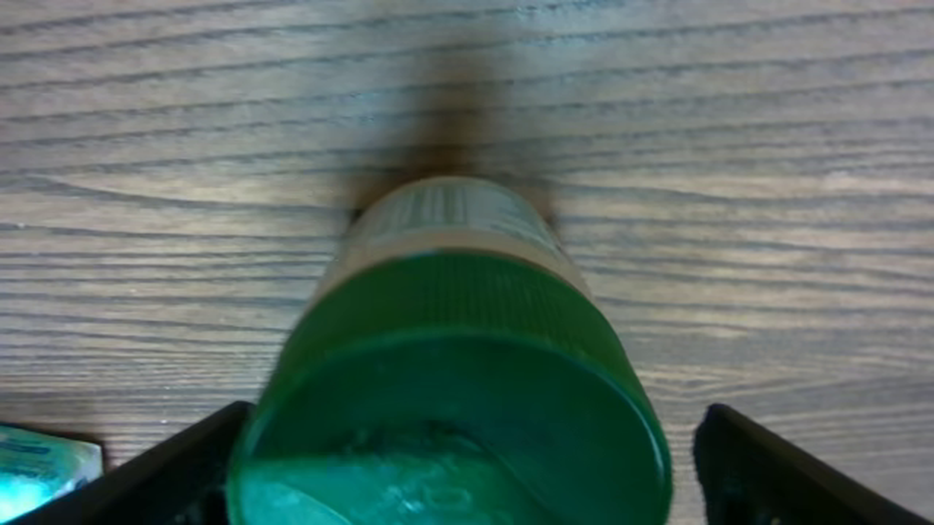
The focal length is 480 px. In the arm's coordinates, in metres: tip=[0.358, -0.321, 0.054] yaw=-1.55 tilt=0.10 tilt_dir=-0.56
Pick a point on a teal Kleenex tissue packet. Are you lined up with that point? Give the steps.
Teal Kleenex tissue packet: at (50, 464)
Going straight down, the gripper lands at: (455, 302)
Error right in the picture ≈ -0.133 m
Error up in the picture ≈ -0.053 m
Picture right, in the arm's axes = (cos(yaw), sin(yaw)) = (cos(-1.55), sin(-1.55)) = (0.021, -1.000)
Picture up, in the arm's axes = (-sin(yaw), cos(yaw)) = (1.000, 0.021)
Move = error right * picture right + error up * picture up = -0.133 * (0.021, -1.000) + (-0.053) * (1.000, 0.021) = (-0.056, 0.132) m
New position = tip + move = (0.358, -0.321) + (-0.056, 0.132) = (0.302, -0.189) m
Distance to move = sqrt((-0.056)^2 + 0.132^2) = 0.143 m
Lined up (within 0.02 m)? 0.143 >= 0.02, so no
